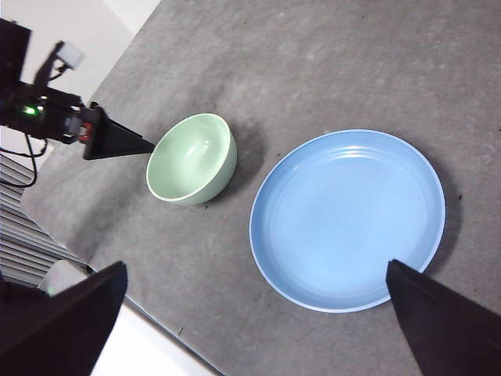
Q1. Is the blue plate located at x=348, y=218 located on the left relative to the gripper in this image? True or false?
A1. False

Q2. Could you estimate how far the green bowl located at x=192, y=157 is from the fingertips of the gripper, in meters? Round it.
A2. 0.43

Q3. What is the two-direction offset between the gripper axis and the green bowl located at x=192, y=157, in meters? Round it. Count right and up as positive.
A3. [-0.10, -0.08]

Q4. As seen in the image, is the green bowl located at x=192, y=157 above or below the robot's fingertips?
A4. Above

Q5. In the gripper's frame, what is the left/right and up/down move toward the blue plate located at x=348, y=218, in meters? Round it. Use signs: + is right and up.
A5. [0.10, -0.09]

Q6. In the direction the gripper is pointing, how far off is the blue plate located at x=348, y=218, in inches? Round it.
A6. 9

